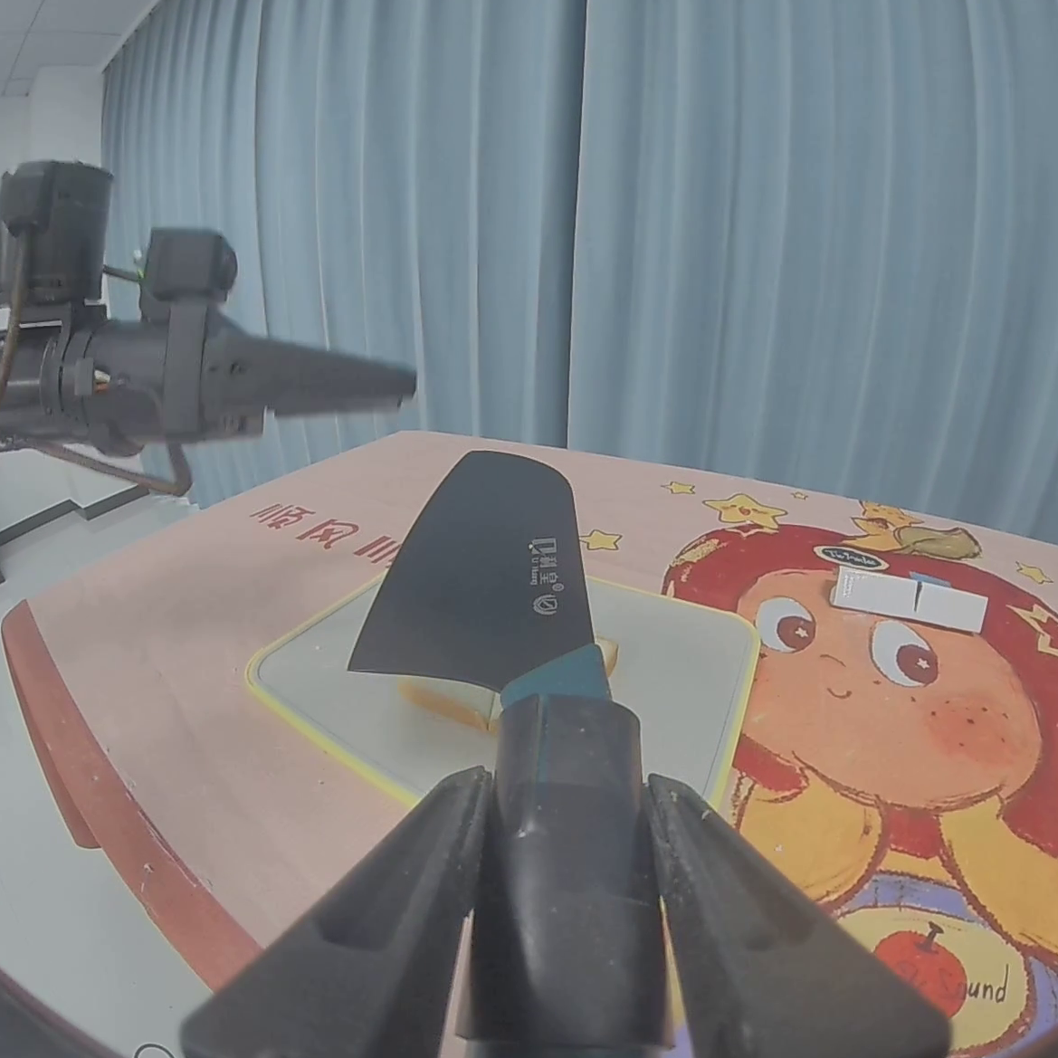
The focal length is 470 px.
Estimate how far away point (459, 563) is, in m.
0.131
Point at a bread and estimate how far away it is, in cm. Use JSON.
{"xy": [444, 697], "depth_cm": 21.7}
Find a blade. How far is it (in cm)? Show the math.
Position in the image: (482, 569)
Edge pixels: (396, 557), (586, 585)
Size in pixels = √((586 − 396)² + (585 − 557)²) = 192 px
True size ≈ 5.6 cm
Depth = focal length × true size / size in pixels = 470 × 5.6 / 192 = 13.7 cm
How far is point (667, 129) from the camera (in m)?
0.755
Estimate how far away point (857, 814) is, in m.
0.167
